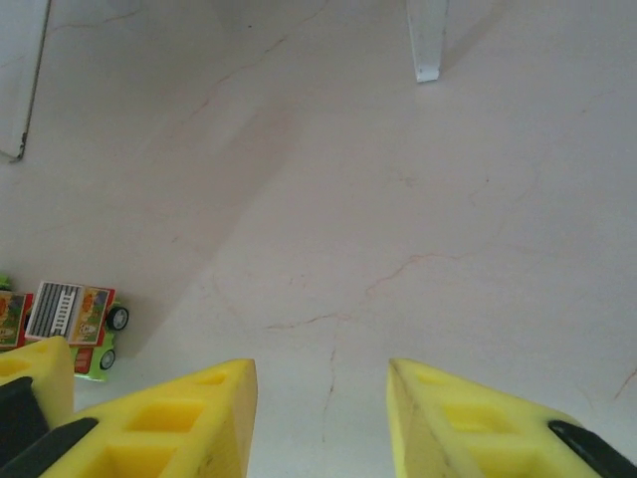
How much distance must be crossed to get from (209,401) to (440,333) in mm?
141

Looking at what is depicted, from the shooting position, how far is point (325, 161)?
222 millimetres

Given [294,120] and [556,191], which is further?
[294,120]

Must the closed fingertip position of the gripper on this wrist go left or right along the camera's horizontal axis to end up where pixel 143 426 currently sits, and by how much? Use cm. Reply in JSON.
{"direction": "left", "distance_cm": 3.1}

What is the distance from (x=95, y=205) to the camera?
0.247 meters

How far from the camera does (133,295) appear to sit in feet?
0.735

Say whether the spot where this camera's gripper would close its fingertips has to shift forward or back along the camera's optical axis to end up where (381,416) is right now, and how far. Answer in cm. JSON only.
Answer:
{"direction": "forward", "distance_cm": 8.7}

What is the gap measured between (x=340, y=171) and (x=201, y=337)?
118 mm

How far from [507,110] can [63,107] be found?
0.292 metres

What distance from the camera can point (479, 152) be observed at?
0.675 feet

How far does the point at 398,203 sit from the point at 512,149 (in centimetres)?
6.5

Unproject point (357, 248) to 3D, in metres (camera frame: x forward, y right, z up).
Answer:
(0.205, 0.022, -0.005)

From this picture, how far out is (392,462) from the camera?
17.5 cm

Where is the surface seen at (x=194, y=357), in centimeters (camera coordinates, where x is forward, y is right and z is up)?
(20.7, -6.5, -6.3)

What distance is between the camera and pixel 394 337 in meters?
0.189

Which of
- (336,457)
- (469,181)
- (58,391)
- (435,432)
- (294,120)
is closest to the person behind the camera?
(435,432)

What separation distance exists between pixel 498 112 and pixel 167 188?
0.195 m

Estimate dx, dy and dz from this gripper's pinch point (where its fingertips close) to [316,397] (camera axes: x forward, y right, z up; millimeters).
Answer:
(95, -2, -43)

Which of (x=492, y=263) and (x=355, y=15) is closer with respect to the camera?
(x=492, y=263)

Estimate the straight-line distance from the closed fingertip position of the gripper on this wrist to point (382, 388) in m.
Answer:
0.102

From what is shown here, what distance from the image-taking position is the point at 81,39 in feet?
0.954

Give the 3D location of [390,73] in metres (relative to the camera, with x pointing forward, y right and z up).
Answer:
(0.229, 0.044, 0.098)

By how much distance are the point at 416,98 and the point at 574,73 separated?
0.083 metres

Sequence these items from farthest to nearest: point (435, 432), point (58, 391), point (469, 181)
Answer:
point (469, 181), point (58, 391), point (435, 432)

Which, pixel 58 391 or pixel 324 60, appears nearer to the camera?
pixel 58 391

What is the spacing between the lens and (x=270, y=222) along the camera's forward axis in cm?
21.9

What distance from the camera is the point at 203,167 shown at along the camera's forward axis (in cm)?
23.8
